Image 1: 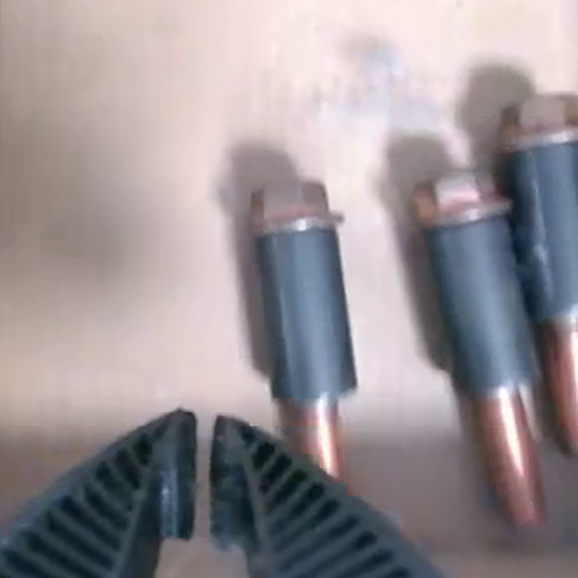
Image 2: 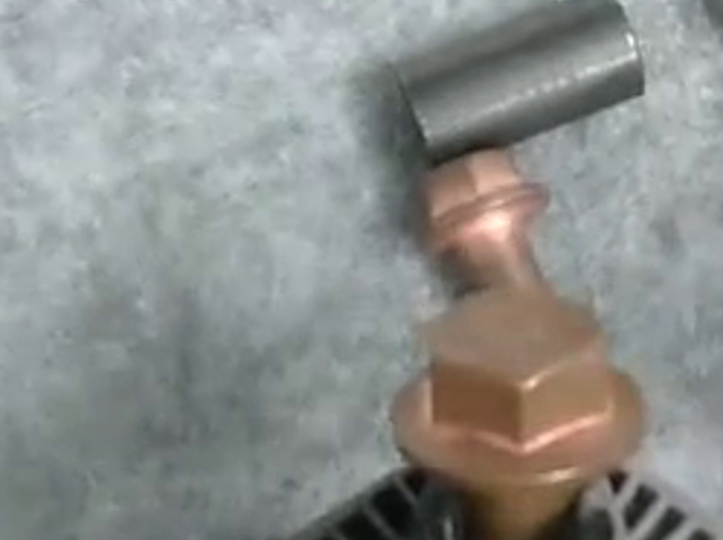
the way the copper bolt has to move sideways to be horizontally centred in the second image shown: left.
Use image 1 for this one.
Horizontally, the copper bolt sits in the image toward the right.
